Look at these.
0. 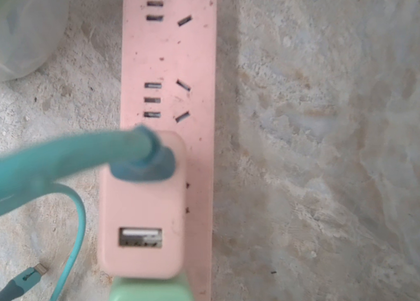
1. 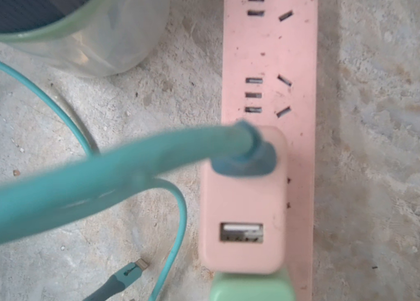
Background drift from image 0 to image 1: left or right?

right

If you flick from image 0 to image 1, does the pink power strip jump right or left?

right

